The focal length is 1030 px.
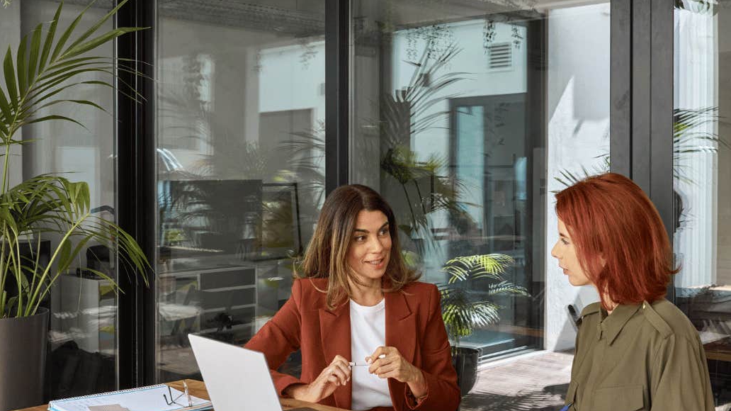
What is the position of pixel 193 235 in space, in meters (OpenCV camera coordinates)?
(-0.78, 0.14, 4.69)

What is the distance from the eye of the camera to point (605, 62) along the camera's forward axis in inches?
128

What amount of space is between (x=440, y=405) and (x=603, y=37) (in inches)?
49.3

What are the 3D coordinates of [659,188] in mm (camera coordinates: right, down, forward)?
(886, -52, 3101)

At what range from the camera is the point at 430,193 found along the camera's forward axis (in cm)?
371

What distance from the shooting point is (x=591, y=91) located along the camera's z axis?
3273 mm

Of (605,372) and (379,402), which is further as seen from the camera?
(379,402)

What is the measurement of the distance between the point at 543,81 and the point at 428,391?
109 cm

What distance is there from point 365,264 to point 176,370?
200cm

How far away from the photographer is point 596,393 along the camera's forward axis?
2.31 m

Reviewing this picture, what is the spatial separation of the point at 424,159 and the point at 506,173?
14.9 inches

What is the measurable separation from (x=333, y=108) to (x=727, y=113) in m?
1.63

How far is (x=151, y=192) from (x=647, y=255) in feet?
10.0

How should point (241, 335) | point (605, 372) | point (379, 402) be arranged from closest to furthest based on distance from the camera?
point (605, 372) → point (379, 402) → point (241, 335)

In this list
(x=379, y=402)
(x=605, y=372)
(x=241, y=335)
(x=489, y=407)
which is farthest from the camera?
(x=241, y=335)

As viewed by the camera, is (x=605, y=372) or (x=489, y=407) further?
(x=489, y=407)

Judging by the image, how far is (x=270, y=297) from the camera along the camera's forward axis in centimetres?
440

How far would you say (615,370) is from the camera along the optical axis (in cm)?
228

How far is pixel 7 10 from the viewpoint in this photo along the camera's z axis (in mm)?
4538

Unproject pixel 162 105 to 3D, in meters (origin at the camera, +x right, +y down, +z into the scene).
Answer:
(-0.94, -0.46, 4.82)

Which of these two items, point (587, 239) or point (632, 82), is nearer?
point (587, 239)

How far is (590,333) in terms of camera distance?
2451mm

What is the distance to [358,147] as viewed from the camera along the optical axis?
4024mm
